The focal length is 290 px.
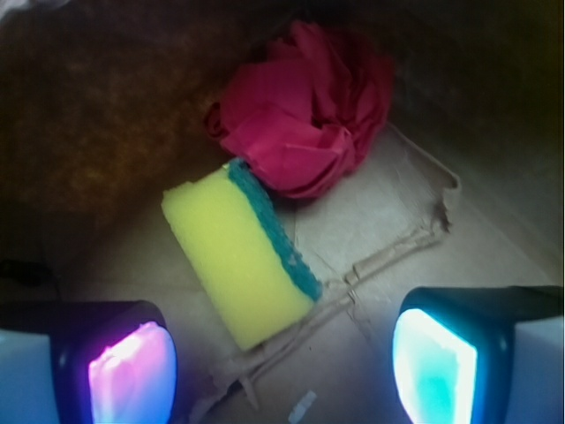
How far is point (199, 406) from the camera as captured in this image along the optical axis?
9.6 cm

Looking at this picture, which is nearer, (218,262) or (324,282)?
(218,262)

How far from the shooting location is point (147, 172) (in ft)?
0.405

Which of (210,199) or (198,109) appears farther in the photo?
(198,109)

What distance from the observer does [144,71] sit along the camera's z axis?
98mm

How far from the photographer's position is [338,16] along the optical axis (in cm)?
9.7

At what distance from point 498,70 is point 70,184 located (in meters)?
0.155

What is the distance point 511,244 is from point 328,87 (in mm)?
88

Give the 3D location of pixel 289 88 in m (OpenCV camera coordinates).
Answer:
(0.006, -0.034, 0.078)

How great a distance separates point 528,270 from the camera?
9.8cm

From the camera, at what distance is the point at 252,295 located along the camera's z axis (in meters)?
0.082

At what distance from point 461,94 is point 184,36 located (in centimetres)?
9.9

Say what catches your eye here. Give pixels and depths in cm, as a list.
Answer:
- green sponge (239, 256): 8.2 cm
- crumpled red cloth (305, 111): 7.9 cm

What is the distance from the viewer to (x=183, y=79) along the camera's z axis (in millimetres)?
107

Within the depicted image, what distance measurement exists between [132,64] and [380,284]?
11.4 centimetres

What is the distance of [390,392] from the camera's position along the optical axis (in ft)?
0.308

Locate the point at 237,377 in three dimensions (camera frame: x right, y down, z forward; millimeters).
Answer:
(-10, 54, 97)
